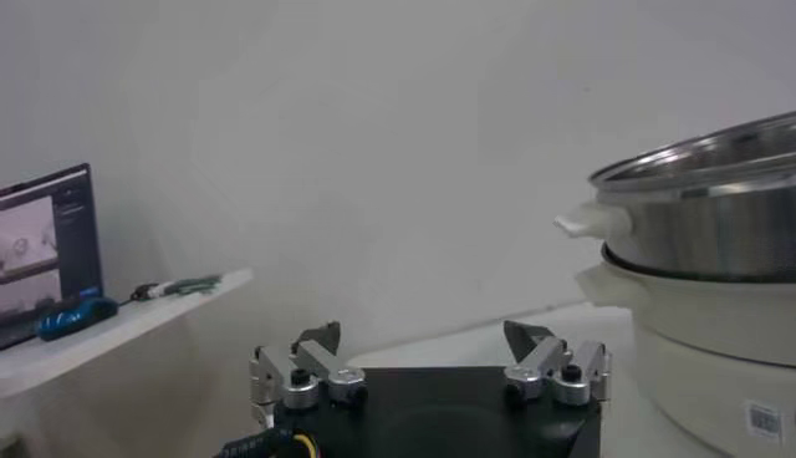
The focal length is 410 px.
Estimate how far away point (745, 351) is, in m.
0.26
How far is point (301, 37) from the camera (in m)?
0.68
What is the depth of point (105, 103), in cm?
76.7
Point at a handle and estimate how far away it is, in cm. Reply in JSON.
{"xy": [601, 222], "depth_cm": 32.1}
